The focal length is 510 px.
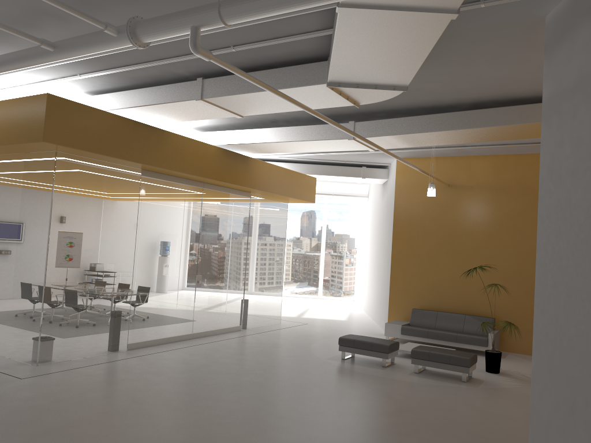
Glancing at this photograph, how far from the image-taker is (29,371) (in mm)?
7393

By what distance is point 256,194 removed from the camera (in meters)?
12.5

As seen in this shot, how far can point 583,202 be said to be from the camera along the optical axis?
421 cm

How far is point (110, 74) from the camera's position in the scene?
7829 millimetres

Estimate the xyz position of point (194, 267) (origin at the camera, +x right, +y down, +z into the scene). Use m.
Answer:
(-2.10, 0.96, 10.68)

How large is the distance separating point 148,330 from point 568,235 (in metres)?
7.55

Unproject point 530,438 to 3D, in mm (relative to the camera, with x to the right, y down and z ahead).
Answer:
(2241, 2065, 4876)

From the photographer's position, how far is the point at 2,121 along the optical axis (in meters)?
7.73

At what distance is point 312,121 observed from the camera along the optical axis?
9.93 meters

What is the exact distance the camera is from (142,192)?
941 centimetres

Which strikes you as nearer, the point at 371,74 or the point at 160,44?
the point at 371,74

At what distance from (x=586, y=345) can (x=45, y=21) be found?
6.51m

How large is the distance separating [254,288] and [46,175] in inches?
232

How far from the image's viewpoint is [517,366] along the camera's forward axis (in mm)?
9982

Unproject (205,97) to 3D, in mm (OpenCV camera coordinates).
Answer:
(-1311, -1797, 7428)

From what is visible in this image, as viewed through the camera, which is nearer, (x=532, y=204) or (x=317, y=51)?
(x=317, y=51)

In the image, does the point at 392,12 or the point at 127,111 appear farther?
the point at 127,111

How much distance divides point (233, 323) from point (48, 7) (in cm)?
792

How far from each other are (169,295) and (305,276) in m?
11.4

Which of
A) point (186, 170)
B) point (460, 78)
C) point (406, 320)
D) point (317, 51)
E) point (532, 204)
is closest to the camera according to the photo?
point (317, 51)

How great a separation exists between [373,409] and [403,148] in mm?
6875

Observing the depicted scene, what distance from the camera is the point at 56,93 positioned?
913 centimetres

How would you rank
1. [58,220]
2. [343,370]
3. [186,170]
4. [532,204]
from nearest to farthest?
[58,220] < [343,370] < [186,170] < [532,204]
